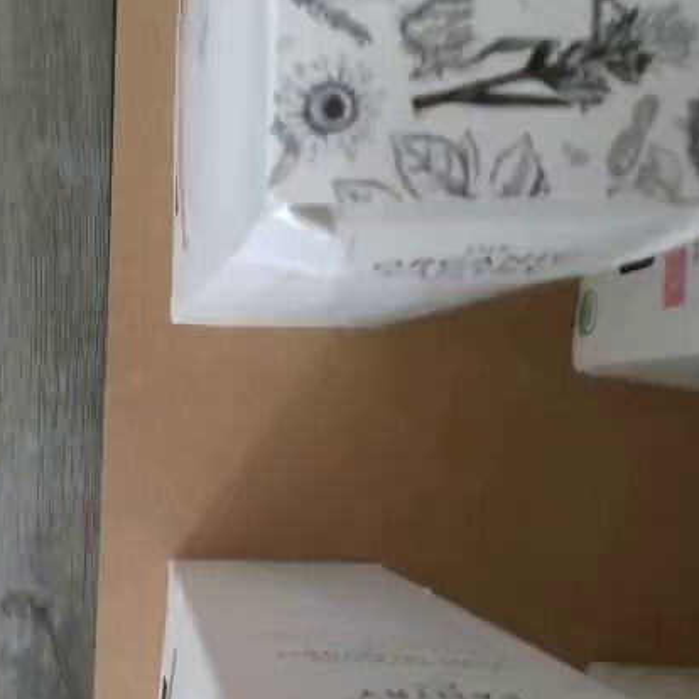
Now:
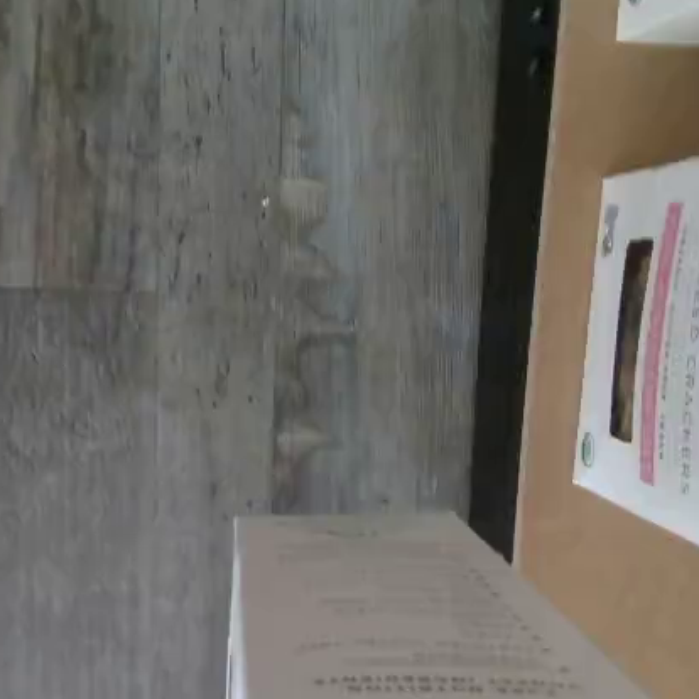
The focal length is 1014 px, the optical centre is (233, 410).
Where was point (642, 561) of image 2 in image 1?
[271, 432]
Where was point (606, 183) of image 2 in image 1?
out of view
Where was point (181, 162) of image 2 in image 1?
out of view
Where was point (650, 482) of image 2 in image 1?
[184, 242]
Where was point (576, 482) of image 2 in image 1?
[172, 320]
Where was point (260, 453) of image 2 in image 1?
out of view
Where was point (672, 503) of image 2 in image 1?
[190, 250]
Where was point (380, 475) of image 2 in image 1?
out of view
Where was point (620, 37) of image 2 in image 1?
out of view
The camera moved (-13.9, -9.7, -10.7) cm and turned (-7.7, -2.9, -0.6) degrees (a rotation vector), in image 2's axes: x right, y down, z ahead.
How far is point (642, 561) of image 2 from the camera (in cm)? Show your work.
In image 1: (271, 432)
Lens distortion: small
Corrected for the turn = (271, 432) rotated by (7.7, 2.9, 0.6) degrees = (323, 296)
Disparity in x = 323 - 642 = -319 px
Pixels from centre = 323 - 233 = 90 px
Depth = (focal length · move right - pixels from centre · move ahead) / disparity = (1014 · (-13.9) - 90 · (-10.7)) / (-319) = (-14094.6 - (-963)) / (-319) = -13131.6 / (-319) = 41.2 cm
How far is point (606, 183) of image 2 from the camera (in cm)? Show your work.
In image 1: out of view, so can't triangulate
Depth ≈ 39.0 cm
